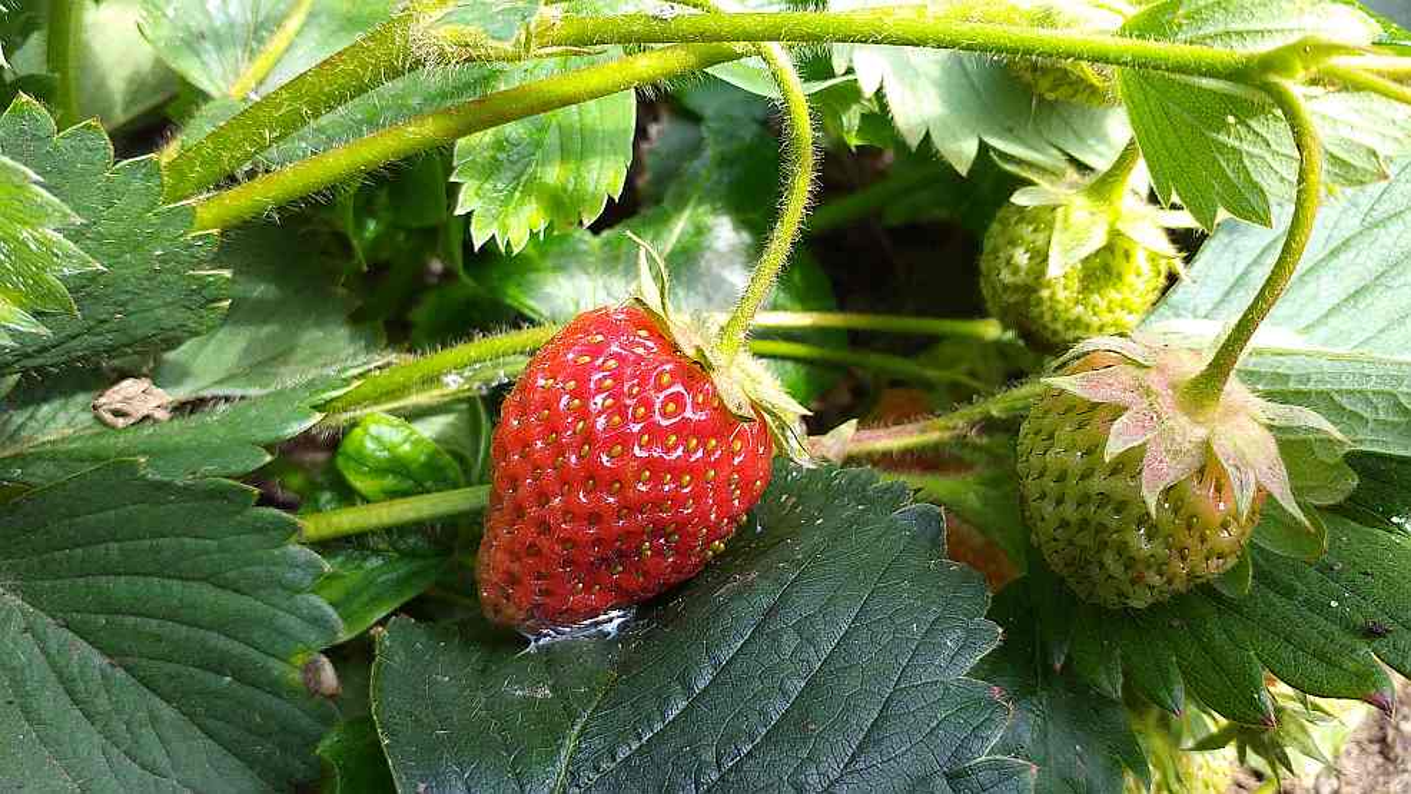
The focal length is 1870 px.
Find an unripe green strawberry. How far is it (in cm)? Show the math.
Pixel: (1146, 474)
Edge pixels: (1023, 500), (1335, 434)
Apparent size = sqrt((1335 - 1023)**2 + (500 - 434)**2) = 319 px
Physical size ~ 3.2 cm
Distance from the camera = focal length * physical size / apparent size = 1870 * 3.2 / 319 = 18.8 cm
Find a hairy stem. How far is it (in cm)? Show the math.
Pixel: (889, 35)
Edge pixels: (545, 23), (1250, 57)
Apparent size = sqrt((1250 - 545)**2 + (57 - 23)**2) = 706 px
Physical size ~ 6.7 cm
Distance from the camera = focal length * physical size / apparent size = 1870 * 6.7 / 706 = 17.7 cm
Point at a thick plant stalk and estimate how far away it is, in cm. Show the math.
Pixel: (451, 130)
Edge pixels: (198, 212), (743, 45)
Apparent size = sqrt((743 - 198)**2 + (212 - 45)**2) = 570 px
Physical size ~ 6.0 cm
Distance from the camera = focal length * physical size / apparent size = 1870 * 6.0 / 570 = 19.7 cm
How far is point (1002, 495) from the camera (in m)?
0.219
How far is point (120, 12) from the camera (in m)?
0.240
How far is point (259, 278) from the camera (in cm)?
23.0
